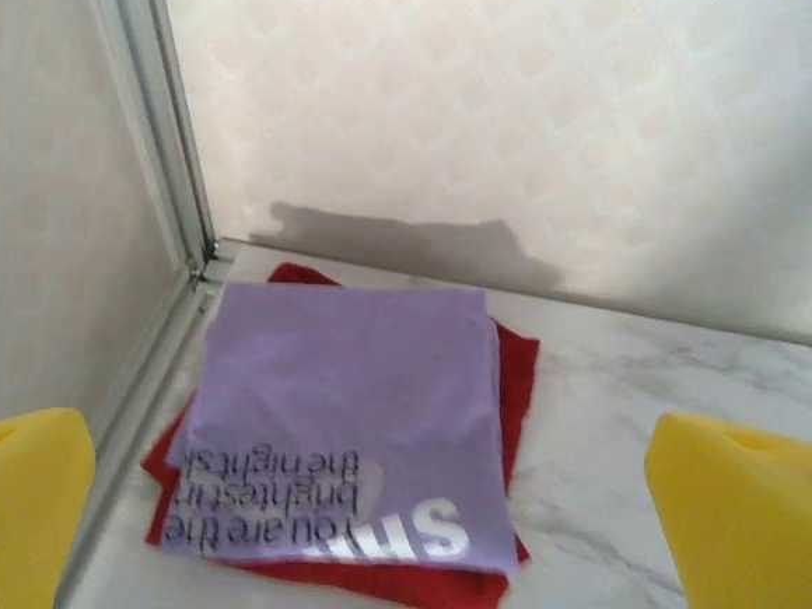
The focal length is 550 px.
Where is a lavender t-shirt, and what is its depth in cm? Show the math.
Position in the image: (338, 437)
Opposite edges: (186, 418), (499, 432)
Apparent size = sqrt((499 - 186)^2 + (432 - 418)^2) = 313 px
Real size: about 20.8 cm
Distance = focal length * real size / apparent size = 550 * 20.8 / 313 = 36.5 cm
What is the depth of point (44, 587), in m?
0.084
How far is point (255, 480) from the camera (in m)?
0.344
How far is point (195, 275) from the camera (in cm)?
55.4
